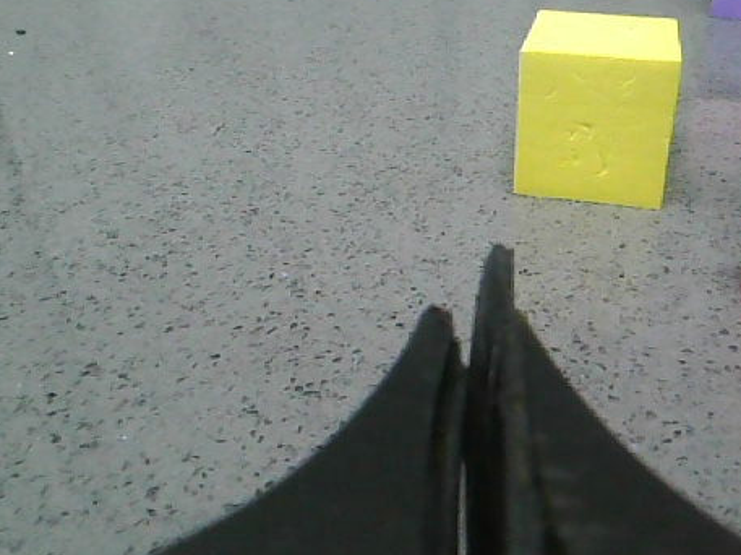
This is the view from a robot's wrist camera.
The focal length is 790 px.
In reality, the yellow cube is 6 cm wide.
